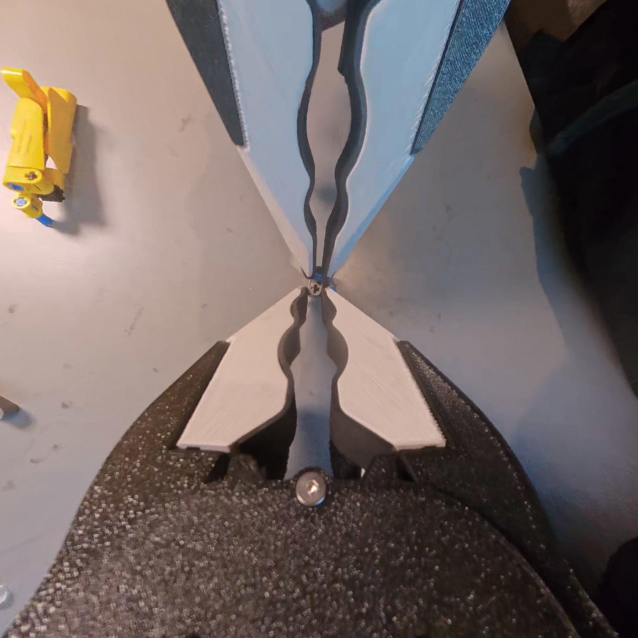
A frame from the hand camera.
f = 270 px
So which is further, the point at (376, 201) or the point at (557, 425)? point at (557, 425)
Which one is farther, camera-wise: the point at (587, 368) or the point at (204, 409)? point at (587, 368)
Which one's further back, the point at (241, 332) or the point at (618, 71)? point at (618, 71)
